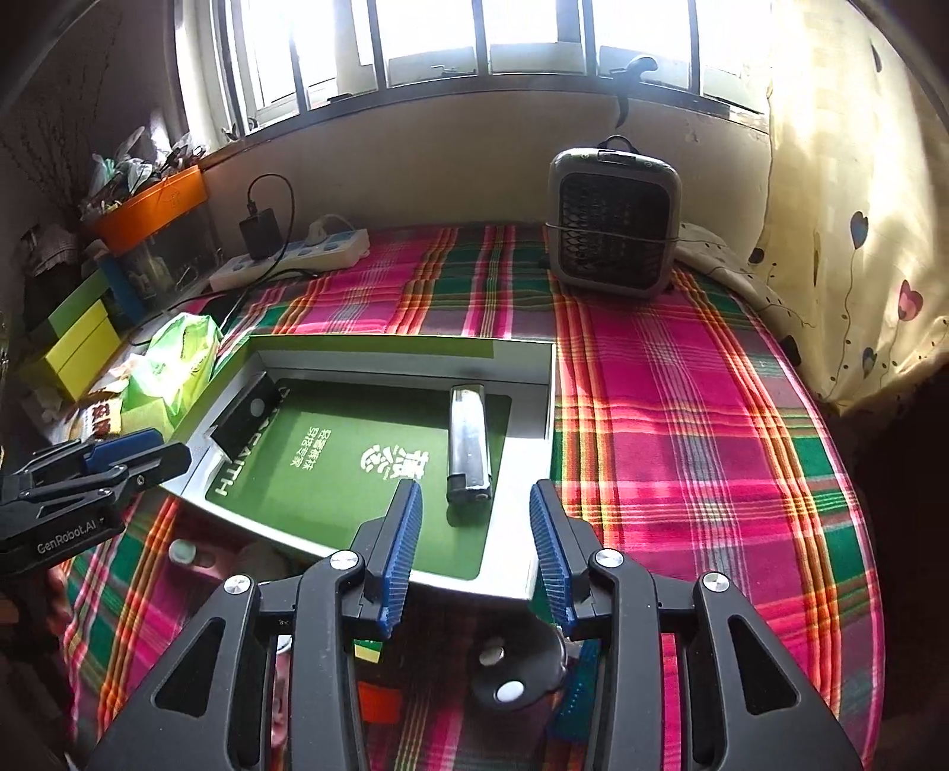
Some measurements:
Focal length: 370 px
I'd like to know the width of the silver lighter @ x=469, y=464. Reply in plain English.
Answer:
To fit around the silver lighter @ x=469, y=464, the fingers should spread 2.1 centimetres.
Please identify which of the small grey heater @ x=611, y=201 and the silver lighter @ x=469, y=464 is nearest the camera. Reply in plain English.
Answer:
The nearer to the camera, of the small grey heater @ x=611, y=201 and the silver lighter @ x=469, y=464, is the silver lighter.
